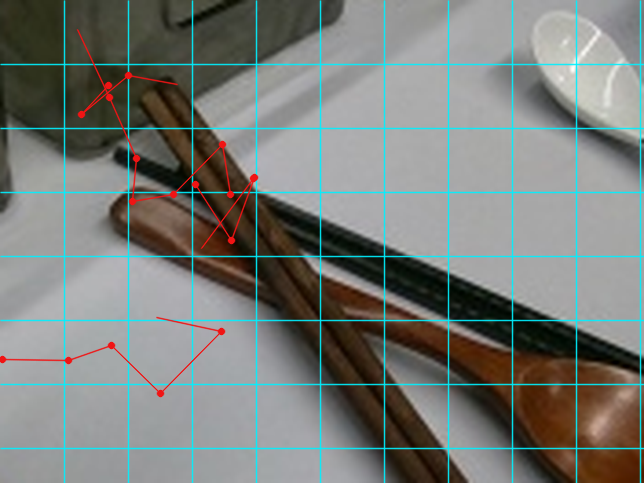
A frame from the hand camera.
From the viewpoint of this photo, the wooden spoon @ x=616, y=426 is 0.187 metres away.
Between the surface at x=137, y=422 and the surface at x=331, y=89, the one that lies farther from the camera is the surface at x=331, y=89.
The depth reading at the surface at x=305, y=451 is 0.180 metres.
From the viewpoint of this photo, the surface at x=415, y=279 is 0.226 metres away.
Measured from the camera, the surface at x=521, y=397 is 0.189 metres away.
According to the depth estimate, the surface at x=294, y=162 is 0.261 metres from the camera.
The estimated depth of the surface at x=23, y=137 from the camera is 0.246 metres.
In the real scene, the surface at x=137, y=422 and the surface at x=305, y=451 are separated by 0.039 metres, point to point.
